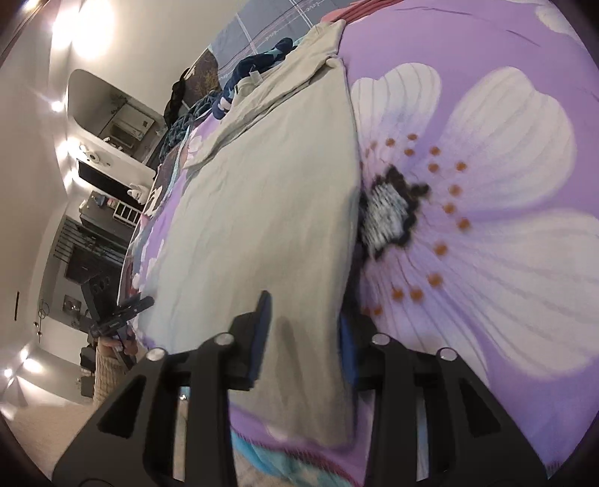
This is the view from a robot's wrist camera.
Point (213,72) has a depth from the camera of 1.07 meters.
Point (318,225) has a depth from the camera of 0.14 meters.
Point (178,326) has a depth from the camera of 0.22 meters.
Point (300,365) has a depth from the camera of 0.11 meters.
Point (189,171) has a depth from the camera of 0.49 meters.
